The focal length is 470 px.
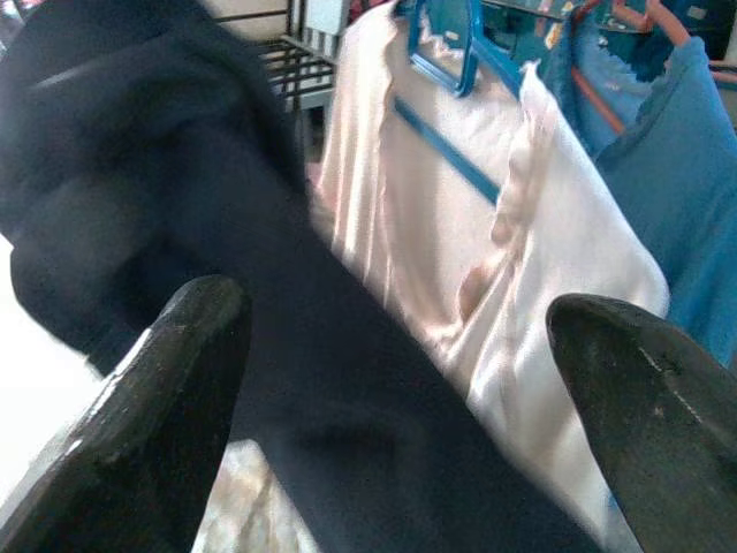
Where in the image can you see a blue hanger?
(443,59)

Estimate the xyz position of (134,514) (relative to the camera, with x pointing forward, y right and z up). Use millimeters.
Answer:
(58, -30, -30)

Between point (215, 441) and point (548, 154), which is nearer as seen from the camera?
point (215, 441)

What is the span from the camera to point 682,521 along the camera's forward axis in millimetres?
65

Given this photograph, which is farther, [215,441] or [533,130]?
[533,130]

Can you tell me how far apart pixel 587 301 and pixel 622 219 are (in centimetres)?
17.4

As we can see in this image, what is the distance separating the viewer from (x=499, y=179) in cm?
29.3

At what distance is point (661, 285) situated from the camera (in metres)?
0.232

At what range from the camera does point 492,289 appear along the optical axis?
1.003ft

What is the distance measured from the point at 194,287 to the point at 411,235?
31.9 centimetres

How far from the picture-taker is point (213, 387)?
0.250 feet

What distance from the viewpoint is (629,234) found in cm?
23.6

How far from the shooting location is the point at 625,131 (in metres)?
0.311

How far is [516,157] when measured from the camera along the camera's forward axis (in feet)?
0.841

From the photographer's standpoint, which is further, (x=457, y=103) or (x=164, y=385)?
(x=457, y=103)

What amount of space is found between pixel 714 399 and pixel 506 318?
0.767 ft

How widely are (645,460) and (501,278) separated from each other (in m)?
0.232

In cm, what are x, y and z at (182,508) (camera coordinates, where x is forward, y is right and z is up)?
(6.9, -2.8, -3.5)
